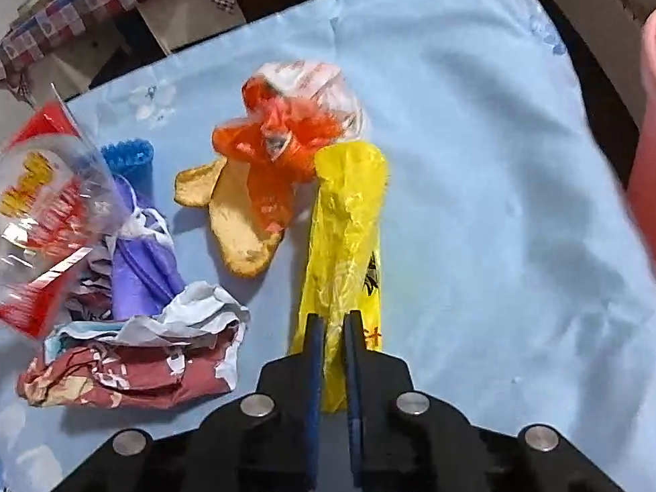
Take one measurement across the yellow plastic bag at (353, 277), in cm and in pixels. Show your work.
Physical size ≈ 2.5 cm
Opposite edges: (305, 271), (380, 281)
Size in the image = √((380 - 305)² + (281 - 271)²) = 76 px
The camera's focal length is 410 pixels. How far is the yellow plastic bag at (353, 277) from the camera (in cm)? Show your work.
Distance from the camera = focal length × physical size / size in the image = 410 × 2.5 / 76 = 13.5 cm
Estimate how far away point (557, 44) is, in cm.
22.3
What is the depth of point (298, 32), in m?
0.26
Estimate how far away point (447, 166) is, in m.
0.17
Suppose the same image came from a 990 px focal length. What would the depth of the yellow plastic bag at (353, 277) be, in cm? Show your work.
Distance from the camera = focal length × physical size / size in the image = 990 × 2.5 / 76 = 32.6 cm
